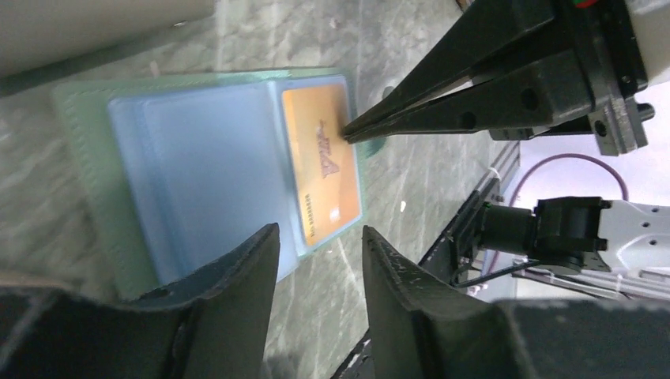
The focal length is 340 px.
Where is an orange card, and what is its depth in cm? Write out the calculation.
Pixel: (314, 106)
Edges: (312, 88), (334, 232)
Apparent size = √((334 − 312)² + (232 − 88)²) = 146 px
Real size ≈ 8.6 cm
Depth = focal length × real size / apparent size = 340 × 8.6 / 146 = 20.0 cm
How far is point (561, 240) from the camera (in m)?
0.383
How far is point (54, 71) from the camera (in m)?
0.104
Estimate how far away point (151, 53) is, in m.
0.126
